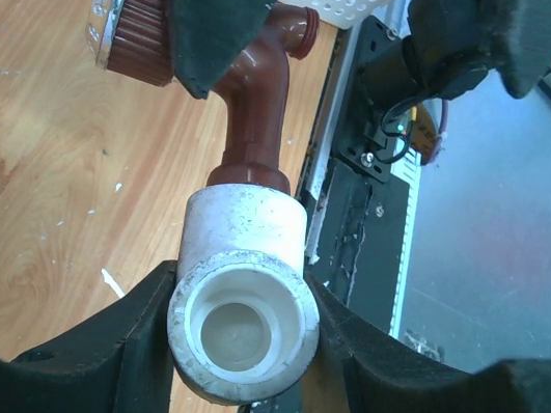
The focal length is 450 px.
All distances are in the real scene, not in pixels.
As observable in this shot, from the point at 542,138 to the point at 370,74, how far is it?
15.30 inches

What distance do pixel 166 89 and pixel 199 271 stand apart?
0.274 meters

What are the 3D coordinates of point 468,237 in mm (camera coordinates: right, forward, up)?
(215, 519, -35)

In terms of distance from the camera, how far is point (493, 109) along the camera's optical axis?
635 mm

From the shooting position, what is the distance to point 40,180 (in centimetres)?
27.2

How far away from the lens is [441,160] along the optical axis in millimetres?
530

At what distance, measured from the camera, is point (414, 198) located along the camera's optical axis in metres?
0.481

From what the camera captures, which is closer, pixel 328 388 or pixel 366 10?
pixel 328 388

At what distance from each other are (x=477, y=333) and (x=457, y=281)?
0.058 m

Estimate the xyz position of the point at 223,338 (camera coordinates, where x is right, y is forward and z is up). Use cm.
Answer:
(-1.2, 10.1, -3.0)

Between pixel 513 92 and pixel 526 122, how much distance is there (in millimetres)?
698

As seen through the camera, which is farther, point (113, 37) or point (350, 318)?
point (113, 37)

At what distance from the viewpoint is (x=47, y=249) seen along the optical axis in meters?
0.263

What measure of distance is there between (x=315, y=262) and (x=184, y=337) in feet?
0.972

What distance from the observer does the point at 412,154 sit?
0.503 m

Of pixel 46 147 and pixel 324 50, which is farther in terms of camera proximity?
pixel 324 50

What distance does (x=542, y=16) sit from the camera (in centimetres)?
6.7

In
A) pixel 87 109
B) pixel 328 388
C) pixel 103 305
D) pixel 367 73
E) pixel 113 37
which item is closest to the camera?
pixel 328 388

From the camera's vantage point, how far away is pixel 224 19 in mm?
135

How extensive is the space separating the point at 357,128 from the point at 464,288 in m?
0.208

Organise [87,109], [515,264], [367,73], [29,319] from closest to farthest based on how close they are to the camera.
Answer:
[29,319] → [87,109] → [367,73] → [515,264]

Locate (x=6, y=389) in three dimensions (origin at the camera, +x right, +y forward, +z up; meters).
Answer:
(-0.026, 0.041, -0.018)

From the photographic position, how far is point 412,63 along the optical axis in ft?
1.387
